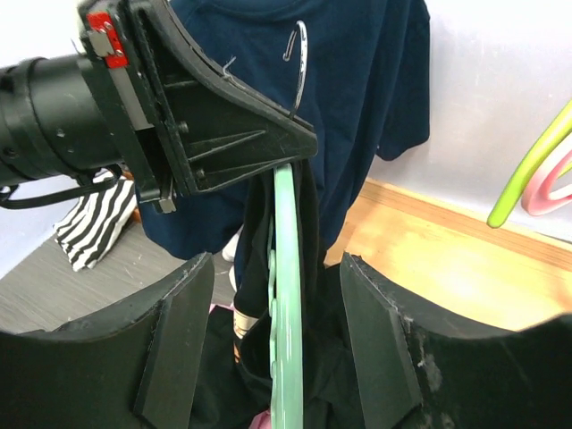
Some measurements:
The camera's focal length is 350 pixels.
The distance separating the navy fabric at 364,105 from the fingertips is 0.442 metres.
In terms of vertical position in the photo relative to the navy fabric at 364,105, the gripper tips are further down.
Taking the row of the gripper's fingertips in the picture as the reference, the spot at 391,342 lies below it.
